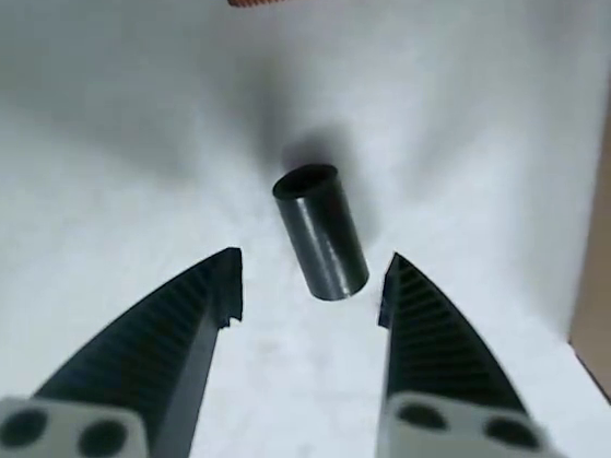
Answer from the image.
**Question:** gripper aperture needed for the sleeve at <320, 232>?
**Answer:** Approximately 1.7cm

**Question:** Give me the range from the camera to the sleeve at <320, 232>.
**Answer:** Approximately 12.6cm

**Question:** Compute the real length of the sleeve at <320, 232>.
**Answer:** Approximately 3.7cm

